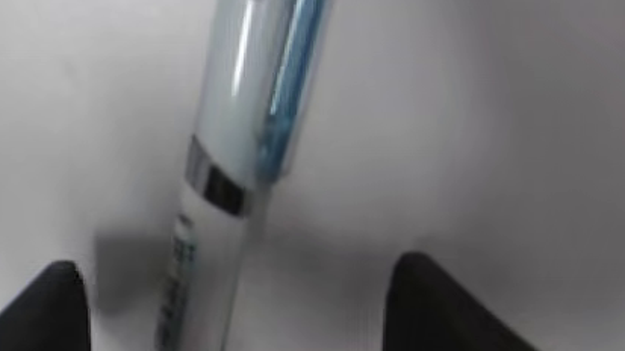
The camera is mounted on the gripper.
the blue-clip pen located at (244, 127) up/down from approach axis (gripper frame) ... up: 3 cm
